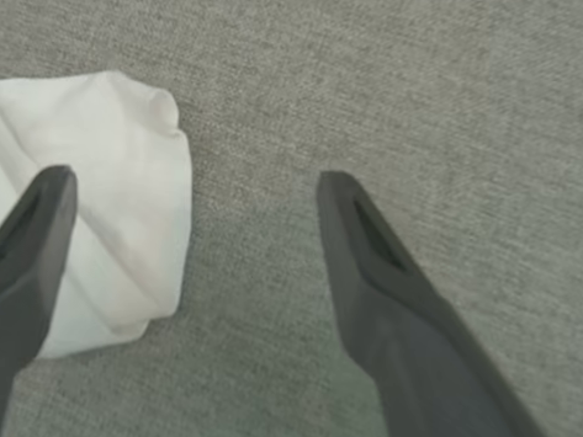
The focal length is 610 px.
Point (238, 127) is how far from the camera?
0.138 metres
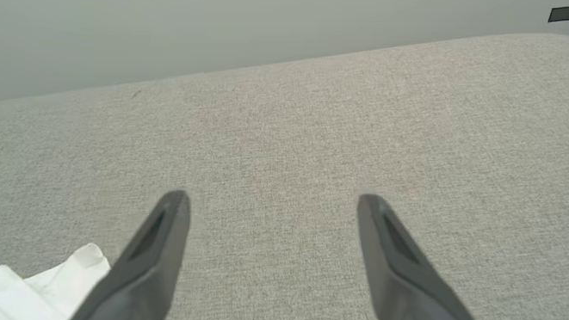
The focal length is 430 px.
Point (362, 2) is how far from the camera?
0.577 metres
